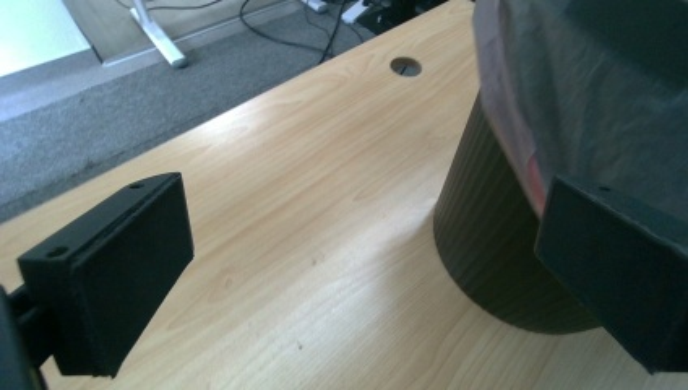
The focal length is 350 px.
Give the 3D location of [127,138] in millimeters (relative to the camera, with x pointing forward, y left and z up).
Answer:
(1246, 767, 197)

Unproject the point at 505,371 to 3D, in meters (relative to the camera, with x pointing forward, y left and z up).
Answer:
(0.301, -0.141, -0.153)

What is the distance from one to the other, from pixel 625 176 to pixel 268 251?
293mm

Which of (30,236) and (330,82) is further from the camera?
(330,82)

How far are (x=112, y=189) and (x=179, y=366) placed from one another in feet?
0.699

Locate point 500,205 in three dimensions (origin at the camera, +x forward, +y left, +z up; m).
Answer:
(0.245, -0.111, -0.008)

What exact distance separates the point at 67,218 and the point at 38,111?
1310mm

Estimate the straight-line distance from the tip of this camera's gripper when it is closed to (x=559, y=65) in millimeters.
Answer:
111

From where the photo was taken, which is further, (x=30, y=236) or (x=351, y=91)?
(x=351, y=91)

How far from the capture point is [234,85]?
1434mm

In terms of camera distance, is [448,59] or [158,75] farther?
[158,75]

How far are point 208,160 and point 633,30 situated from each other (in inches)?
15.48

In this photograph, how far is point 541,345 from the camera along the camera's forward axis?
314mm

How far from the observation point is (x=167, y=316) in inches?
12.38

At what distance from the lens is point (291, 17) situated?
1745 mm

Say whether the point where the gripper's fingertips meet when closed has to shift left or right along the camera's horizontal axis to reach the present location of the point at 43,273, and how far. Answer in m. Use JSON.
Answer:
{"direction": "left", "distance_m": 0.056}

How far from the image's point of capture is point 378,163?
16.74 inches

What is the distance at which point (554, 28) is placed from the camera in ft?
0.488

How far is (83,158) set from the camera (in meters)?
1.190

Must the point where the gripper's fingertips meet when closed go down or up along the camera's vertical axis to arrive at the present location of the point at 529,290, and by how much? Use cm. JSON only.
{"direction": "down", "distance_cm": 6.7}

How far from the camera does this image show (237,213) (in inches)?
14.86

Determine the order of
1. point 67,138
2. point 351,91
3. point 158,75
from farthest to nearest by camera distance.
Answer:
1. point 158,75
2. point 67,138
3. point 351,91

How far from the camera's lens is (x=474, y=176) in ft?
0.868

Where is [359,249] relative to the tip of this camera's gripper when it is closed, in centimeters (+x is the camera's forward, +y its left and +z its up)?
(24.7, -0.7, -5.0)

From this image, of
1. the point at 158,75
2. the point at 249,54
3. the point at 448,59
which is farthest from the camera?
the point at 249,54

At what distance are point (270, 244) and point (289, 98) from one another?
0.731ft

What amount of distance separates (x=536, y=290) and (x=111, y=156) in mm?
1341
